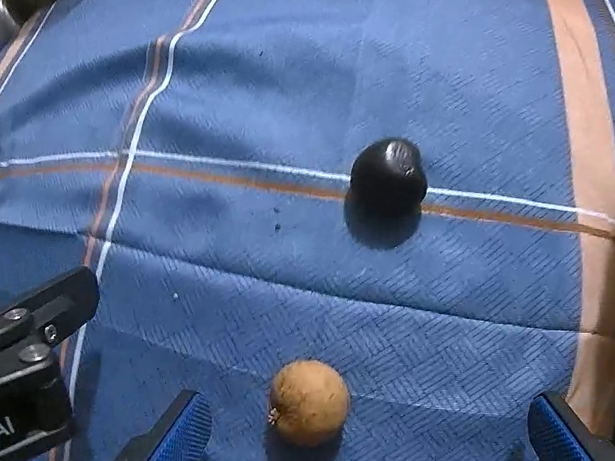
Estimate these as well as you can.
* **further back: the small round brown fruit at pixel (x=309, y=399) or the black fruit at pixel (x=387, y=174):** The black fruit
